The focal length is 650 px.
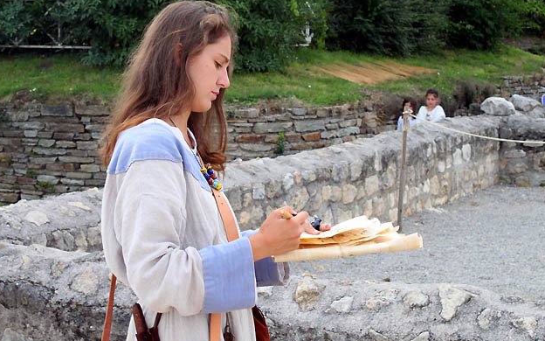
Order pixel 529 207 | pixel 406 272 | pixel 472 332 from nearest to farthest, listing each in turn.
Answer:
pixel 472 332 < pixel 406 272 < pixel 529 207

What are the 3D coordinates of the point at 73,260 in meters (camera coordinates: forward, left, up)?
(2.79, 0.85, -0.39)

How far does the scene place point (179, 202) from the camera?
1.34 m

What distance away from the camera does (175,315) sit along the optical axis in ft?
4.64

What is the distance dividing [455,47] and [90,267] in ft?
63.7

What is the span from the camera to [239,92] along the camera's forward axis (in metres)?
9.96

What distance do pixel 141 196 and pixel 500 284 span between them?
401 cm

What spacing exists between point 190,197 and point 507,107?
9.09m

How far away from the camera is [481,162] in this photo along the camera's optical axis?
9.01 meters

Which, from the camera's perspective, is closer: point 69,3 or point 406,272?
point 406,272

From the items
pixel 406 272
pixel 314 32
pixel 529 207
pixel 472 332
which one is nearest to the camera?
pixel 472 332

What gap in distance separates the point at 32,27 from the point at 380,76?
23.5 ft

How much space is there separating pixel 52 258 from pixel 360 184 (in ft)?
12.8

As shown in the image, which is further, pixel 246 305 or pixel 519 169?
pixel 519 169

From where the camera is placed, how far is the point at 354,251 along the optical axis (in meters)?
1.52

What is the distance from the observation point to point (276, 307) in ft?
7.59

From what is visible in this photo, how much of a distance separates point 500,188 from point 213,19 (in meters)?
8.54

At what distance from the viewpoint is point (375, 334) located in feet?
7.03

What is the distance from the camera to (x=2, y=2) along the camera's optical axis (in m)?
10.7

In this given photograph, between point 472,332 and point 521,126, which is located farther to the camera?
point 521,126

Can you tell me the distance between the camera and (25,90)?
9.71m

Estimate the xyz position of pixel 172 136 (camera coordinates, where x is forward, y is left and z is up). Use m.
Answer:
(1.41, 0.22, 0.07)

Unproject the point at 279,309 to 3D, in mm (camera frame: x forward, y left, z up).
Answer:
(2304, -26, -489)
